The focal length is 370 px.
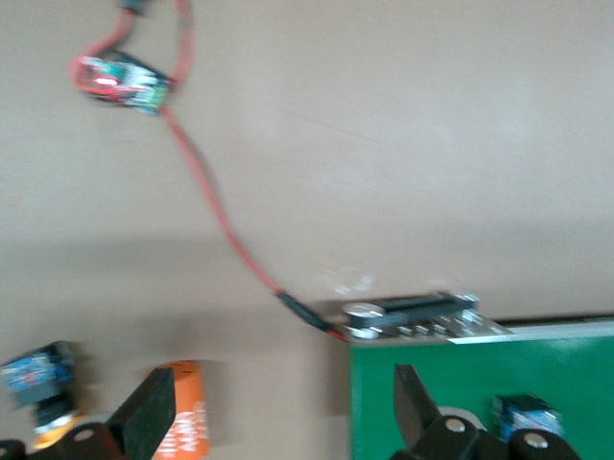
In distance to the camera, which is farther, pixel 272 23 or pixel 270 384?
pixel 270 384

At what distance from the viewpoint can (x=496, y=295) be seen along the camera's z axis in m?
0.368

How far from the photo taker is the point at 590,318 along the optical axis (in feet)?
1.255

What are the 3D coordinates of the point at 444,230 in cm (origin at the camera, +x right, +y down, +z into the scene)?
(12.9, -0.4, 35.4)

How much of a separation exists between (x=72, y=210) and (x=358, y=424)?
299mm

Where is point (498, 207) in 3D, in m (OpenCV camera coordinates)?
(0.182, -0.026, 0.357)

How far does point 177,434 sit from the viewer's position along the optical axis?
305 millimetres

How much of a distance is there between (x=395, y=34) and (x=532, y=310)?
30.0cm

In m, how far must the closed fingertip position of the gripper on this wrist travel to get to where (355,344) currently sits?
0.135

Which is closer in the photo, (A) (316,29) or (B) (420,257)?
(A) (316,29)

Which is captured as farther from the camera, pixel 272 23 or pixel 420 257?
pixel 420 257

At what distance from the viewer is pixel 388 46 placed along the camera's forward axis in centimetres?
32.9

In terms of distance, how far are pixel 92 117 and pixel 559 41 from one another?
42.6 cm

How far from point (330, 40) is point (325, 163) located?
106 mm

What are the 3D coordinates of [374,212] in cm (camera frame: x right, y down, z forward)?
(6.0, -2.0, 34.5)

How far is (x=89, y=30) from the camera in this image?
0.992 ft

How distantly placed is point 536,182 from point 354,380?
0.846 feet

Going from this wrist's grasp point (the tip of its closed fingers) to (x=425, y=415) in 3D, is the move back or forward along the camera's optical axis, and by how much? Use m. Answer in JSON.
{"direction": "back", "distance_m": 0.050}

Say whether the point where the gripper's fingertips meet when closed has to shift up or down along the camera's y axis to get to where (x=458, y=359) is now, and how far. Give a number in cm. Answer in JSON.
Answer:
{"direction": "down", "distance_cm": 3.8}

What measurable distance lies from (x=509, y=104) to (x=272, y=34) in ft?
0.746

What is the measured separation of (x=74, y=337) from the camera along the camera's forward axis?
0.330m

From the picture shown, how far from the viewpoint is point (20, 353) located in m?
0.328

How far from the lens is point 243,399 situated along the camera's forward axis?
35.2 centimetres

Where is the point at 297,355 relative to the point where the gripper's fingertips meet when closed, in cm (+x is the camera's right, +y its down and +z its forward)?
(-0.1, 5.3, 18.9)

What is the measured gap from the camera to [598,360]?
30.9 centimetres
